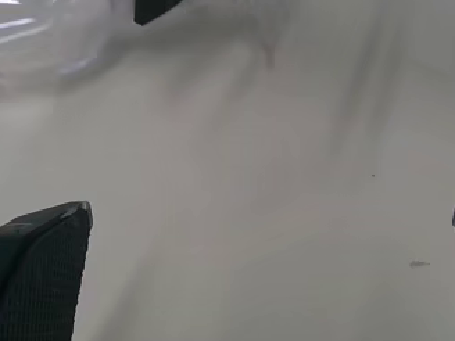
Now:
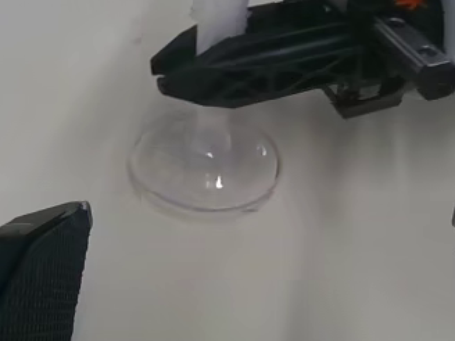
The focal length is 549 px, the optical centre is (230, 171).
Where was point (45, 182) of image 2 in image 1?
[147, 230]
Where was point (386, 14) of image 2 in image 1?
moved
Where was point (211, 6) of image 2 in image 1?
moved
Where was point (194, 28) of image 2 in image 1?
moved
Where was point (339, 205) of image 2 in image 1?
out of view
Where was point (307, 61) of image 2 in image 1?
moved
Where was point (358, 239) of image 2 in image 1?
out of view
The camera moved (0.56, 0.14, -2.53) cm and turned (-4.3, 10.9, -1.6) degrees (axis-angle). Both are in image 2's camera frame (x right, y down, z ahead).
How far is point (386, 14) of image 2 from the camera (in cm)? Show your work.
Match in image 1: it moved, so can't triangulate
Depth by eye ≈ 19.1 cm
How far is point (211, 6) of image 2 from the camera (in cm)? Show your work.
Match in image 1: it moved, so can't triangulate
Depth by eye ≈ 18.5 cm
